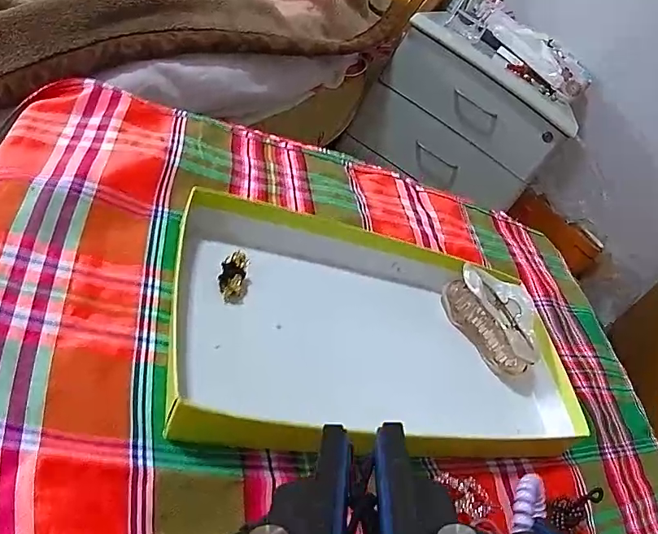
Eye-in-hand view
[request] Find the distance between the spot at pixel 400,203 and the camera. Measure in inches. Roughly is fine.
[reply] Roughly 18 inches
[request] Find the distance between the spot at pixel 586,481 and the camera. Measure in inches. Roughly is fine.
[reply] Roughly 12 inches
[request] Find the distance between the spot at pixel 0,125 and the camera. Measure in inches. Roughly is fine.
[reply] Roughly 14 inches
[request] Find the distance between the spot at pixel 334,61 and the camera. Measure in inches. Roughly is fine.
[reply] Roughly 31 inches
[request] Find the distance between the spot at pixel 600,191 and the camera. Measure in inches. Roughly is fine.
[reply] Roughly 46 inches
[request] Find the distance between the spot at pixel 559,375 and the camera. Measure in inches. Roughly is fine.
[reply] Roughly 13 inches
